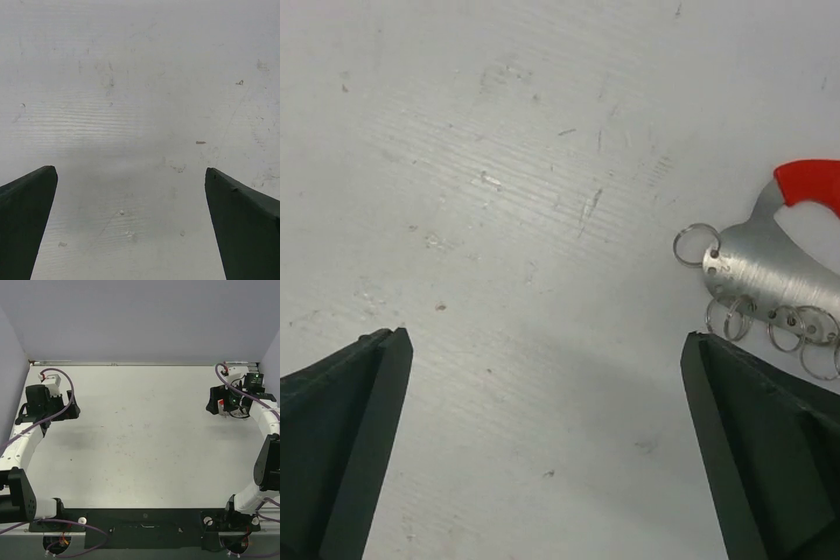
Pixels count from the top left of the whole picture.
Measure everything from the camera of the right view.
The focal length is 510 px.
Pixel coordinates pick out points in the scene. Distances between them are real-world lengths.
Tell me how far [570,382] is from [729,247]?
0.107 meters

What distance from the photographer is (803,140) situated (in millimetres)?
248

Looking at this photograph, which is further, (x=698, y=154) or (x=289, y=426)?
(x=698, y=154)

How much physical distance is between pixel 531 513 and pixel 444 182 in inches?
7.31

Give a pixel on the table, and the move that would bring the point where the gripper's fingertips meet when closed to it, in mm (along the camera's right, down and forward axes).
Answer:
(414,175), offset (-74, -75, 125)

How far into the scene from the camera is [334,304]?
283 mm

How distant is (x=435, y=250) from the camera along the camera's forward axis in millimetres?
274

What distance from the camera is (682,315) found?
26.0 centimetres

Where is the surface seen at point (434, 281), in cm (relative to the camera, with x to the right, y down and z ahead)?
(-6.8, 0.1, 27.5)

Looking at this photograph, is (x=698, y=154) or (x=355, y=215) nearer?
(x=698, y=154)

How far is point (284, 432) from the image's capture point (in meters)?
0.081

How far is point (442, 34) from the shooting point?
0.881ft

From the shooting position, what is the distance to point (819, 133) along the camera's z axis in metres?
0.247

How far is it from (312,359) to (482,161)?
14.9 centimetres

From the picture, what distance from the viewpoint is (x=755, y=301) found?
255 millimetres

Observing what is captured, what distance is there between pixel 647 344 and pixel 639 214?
0.067 metres

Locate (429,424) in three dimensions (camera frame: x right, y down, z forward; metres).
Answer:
(-0.072, 0.080, 0.279)

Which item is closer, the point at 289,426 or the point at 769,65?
the point at 289,426
